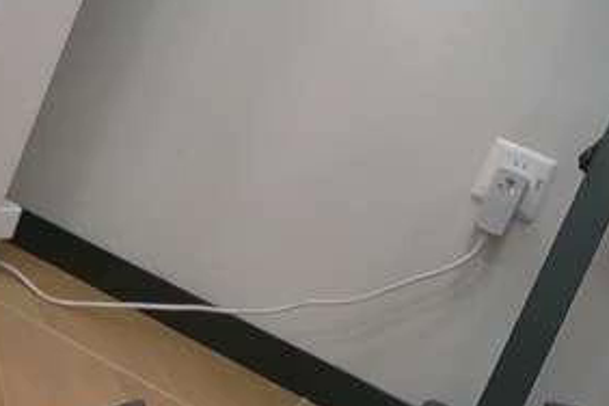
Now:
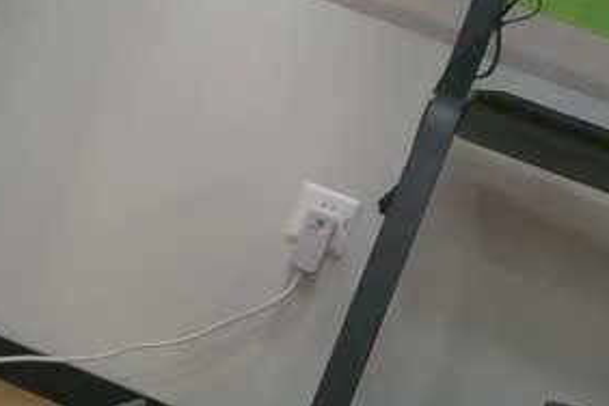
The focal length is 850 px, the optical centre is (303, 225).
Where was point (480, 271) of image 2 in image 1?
out of view
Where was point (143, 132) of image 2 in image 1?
[324, 81]
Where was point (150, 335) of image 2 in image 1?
[321, 294]
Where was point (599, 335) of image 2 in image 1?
out of view
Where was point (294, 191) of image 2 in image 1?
[483, 146]
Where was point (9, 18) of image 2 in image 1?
out of view
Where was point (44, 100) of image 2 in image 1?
[225, 46]
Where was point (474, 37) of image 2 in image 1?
out of view
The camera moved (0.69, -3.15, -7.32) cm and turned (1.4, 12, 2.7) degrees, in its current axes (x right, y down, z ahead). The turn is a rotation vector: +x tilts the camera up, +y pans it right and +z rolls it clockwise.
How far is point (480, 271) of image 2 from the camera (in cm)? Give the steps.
In image 1: out of view, so can't triangulate
Estimated depth ≈ 120.3 cm
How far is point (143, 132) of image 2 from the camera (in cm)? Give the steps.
In image 1: (324, 81)
Lens distortion: small
Corrected for the turn = (324, 81) rotated by (-1.4, -12, -2.7) degrees = (138, 103)
Shift in y = 103 − 132 = -29 px
Pixels from centre = 103 − 225 = -122 px
Depth = (focal length × move down − pixels from centre × move ahead) / shift = (850 × (-3.15) − (-122) × (-7.32)) / (-29) = (-2677.5 − 893.04) / (-29) = -3570.54 / (-29) = 123.1 cm
